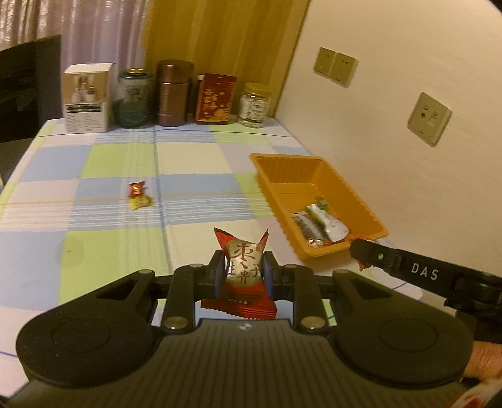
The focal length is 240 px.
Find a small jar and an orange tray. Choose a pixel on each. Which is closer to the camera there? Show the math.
Small jar: at (254, 105), depth: about 72.0 cm
Orange tray: at (283, 158), depth: about 52.2 cm
Comparison: 52.2 < 72.0
Answer: orange tray
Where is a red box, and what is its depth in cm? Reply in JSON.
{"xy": [216, 99], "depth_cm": 66.6}
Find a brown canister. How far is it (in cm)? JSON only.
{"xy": [174, 93], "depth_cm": 60.0}
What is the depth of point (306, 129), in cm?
73.0
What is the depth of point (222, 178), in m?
0.521
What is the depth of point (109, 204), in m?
0.384
